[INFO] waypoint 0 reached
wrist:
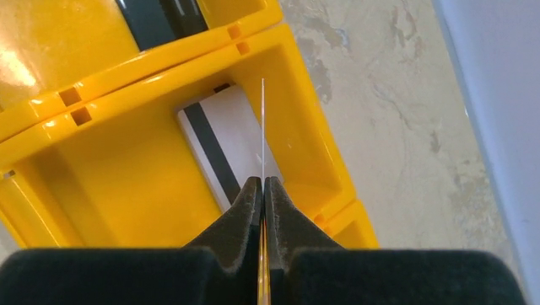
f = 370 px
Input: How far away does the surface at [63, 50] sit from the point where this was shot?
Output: ~0.221 meters.
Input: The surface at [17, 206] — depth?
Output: ~0.179 meters.
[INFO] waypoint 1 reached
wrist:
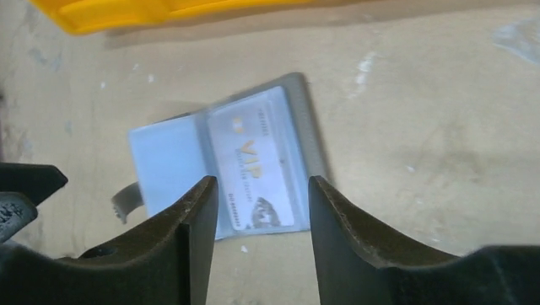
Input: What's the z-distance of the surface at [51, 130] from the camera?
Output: ~0.420 meters.
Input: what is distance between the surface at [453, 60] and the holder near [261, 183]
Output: ~0.138 meters.
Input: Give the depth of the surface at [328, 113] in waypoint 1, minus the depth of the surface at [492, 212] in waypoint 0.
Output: -0.222 meters.
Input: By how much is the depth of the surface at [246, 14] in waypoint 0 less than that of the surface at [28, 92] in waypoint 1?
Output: 0.216 meters.
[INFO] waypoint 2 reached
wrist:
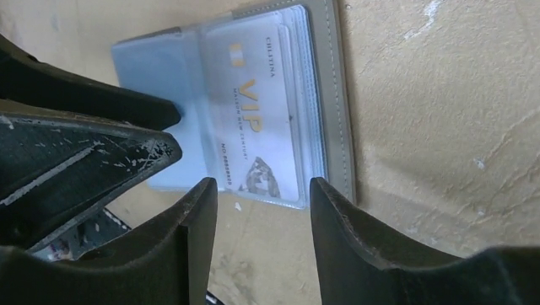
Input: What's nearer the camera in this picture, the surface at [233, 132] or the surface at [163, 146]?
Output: The surface at [163, 146].
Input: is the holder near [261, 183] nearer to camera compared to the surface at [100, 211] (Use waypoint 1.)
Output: Yes.
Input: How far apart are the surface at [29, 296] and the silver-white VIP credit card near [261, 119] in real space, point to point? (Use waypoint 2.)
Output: ~0.150 meters.
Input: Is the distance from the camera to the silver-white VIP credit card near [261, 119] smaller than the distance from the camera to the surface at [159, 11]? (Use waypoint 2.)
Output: Yes.
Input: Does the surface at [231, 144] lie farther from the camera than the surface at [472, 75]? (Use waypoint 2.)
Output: Yes.
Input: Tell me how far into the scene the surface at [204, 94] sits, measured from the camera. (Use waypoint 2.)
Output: ~0.203 meters.
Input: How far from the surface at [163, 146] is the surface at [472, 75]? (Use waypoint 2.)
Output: ~0.125 meters.
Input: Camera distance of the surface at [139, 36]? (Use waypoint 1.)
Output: ~0.313 meters.
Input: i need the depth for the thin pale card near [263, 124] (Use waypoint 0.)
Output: ~0.260 meters.
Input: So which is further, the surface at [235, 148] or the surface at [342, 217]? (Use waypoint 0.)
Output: The surface at [235, 148].
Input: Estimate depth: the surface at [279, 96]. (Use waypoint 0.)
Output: ~0.235 meters.
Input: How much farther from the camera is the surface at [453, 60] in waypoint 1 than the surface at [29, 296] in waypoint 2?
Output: 0.152 meters.
